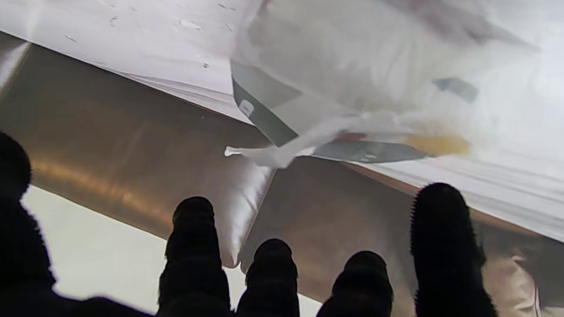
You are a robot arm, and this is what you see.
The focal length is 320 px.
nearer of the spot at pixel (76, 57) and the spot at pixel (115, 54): spot at pixel (115, 54)
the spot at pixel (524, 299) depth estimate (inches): 19.0
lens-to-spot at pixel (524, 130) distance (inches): 6.4
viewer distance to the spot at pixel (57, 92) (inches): 16.6
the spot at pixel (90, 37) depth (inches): 10.9
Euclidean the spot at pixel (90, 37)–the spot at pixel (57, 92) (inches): 7.9
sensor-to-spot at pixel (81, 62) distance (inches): 16.9
